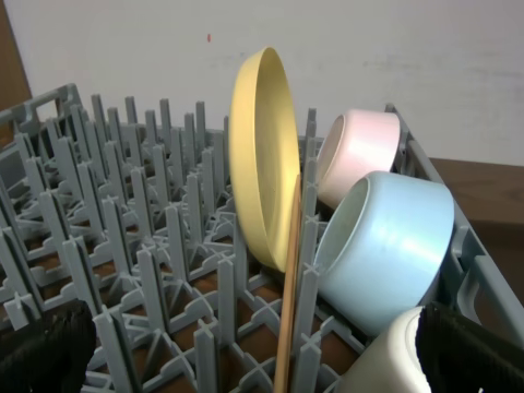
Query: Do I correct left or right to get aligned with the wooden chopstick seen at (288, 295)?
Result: Hmm, right.
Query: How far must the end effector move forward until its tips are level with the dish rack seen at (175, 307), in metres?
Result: Estimated 0.153m.
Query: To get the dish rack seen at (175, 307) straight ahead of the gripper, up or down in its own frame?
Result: It's down in the gripper's frame.
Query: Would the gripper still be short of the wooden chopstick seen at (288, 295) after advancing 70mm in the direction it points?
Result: yes
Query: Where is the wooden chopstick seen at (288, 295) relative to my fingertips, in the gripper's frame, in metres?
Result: It's 0.028m right, 0.106m down and 0.130m forward.
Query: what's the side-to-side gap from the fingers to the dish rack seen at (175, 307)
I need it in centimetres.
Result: I'd say 6.3cm left.
